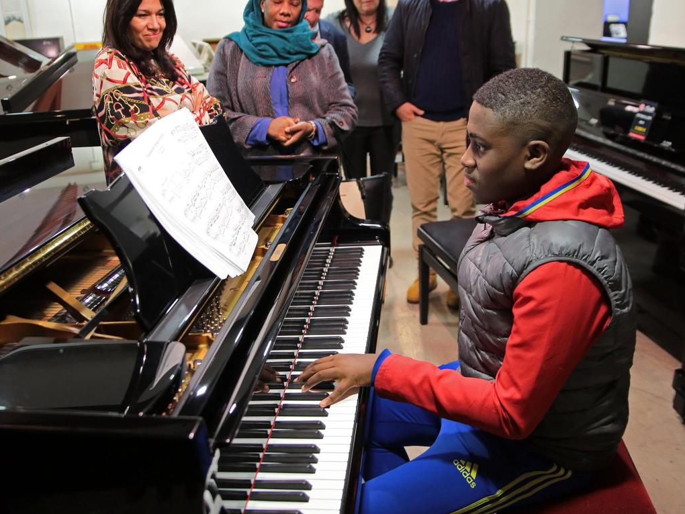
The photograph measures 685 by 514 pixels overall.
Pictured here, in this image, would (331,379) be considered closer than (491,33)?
Yes

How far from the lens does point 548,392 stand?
113 cm

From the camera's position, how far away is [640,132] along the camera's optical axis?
3.02 meters

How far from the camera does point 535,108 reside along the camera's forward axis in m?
1.14

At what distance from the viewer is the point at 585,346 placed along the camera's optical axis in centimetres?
114

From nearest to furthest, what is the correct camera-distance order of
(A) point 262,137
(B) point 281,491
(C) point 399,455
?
1. (B) point 281,491
2. (C) point 399,455
3. (A) point 262,137

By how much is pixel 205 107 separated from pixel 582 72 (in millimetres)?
2202

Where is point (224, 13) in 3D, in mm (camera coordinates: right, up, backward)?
(-1242, 2564, -6924)

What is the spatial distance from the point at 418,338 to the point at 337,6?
4742 millimetres

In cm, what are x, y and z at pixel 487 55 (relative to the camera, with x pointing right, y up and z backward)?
(73, 101, -329)

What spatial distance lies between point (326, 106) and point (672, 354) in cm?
188

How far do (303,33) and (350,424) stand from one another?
1866 mm

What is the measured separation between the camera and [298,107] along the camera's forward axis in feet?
8.94

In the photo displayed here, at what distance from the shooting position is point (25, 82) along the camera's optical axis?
344 cm

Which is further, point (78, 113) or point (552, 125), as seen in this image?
point (78, 113)

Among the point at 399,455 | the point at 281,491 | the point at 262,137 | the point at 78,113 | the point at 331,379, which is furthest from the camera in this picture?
the point at 78,113

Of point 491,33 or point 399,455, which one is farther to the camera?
point 491,33

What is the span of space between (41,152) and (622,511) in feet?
6.59

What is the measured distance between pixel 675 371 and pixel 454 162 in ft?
4.88

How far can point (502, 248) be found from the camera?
121 cm

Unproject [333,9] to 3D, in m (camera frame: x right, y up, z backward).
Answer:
(-0.09, 2.57, -6.81)

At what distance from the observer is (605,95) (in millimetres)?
3284

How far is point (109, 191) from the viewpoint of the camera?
1.22 m
